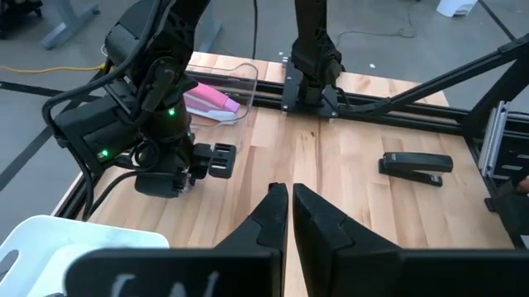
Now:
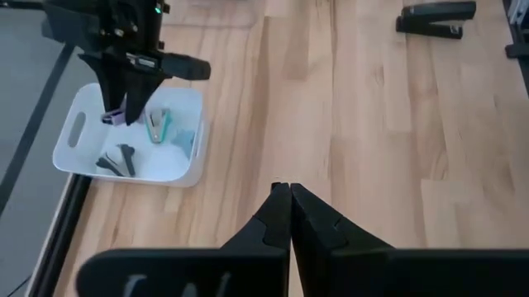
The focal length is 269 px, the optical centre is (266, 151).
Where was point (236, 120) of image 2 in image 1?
hidden
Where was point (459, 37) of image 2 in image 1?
[439, 185]
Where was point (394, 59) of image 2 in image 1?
[380, 203]
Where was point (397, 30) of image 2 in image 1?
[380, 172]
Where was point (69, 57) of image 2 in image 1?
[47, 138]
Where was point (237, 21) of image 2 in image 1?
hidden
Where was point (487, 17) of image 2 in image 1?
[459, 166]
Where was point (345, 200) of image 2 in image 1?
out of view
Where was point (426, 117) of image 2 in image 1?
hidden
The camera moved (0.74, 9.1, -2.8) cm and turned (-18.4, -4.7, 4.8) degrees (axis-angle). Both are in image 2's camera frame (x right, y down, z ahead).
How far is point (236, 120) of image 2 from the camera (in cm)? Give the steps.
Same point in image 1: hidden, so can't triangulate
Estimated depth ≈ 46.4 cm
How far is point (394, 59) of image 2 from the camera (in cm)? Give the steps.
Same point in image 1: (380, 203)
Lens distortion: small
Corrected for the turn = (380, 203) rotated by (18.4, 4.7, -4.8) degrees = (407, 105)
Disparity in y = 105 - 59 = 46 px
Pixels from centre = 105 - 151 = -46 px
Depth = (focal length · move down - pixels from centre · move ahead) / disparity = (269 · 9.1 - (-46) · (-2.8)) / 46 = (2447.9 - 128.8) / 46 = 2319.1 / 46 = 50.4 cm
